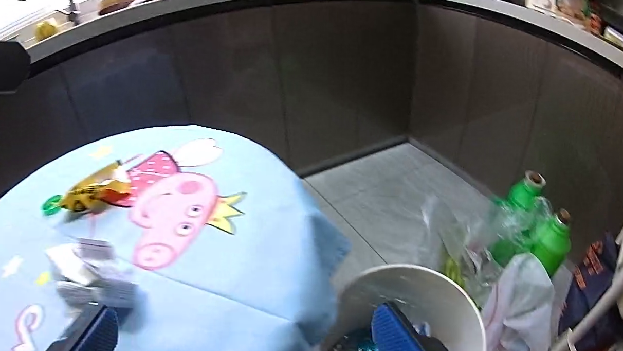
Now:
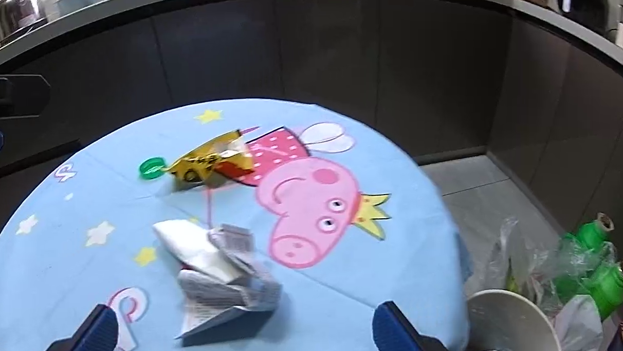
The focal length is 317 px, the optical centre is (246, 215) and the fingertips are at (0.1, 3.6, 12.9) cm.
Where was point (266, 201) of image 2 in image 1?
[136, 218]
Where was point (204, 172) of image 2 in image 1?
[87, 201]
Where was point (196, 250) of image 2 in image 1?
[70, 265]
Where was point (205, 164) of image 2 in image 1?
[87, 194]
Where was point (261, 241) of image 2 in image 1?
[126, 251]
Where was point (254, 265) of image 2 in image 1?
[101, 268]
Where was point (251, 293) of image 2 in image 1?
[98, 290]
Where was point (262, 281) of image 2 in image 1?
[108, 280]
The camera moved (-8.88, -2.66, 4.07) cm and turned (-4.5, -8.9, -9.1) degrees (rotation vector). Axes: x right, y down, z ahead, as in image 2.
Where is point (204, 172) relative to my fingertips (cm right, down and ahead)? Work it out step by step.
In image 1: (87, 201)
Lens distortion: too large to triangulate
Estimated depth ≈ 35.3 cm
Right of the camera ≈ -4.8 cm
Down from the camera ≈ -4.9 cm
Offset = (right, down, depth) − fingertips = (-4.8, -4.9, 35.3) − (0.1, 3.6, 12.9) = (-4.9, -8.5, 22.4) cm
Between the fingers? no
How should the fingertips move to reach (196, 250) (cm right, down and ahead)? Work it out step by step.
In image 1: (70, 265)
Lens distortion: too large to triangulate
Estimated depth ≈ 25.4 cm
Right of the camera = (x − centre x) × depth ÷ focal length = (196 − 246) × 25.4 ÷ 317 = -4.0 cm
Down from the camera = (y − centre y) × depth ÷ focal length = (250 − 215) × 25.4 ÷ 317 = 2.8 cm
Offset = (right, down, depth) − fingertips = (-4.0, 2.8, 25.4) − (0.1, 3.6, 12.9) = (-4.1, -0.8, 12.5) cm
Between the fingers? no
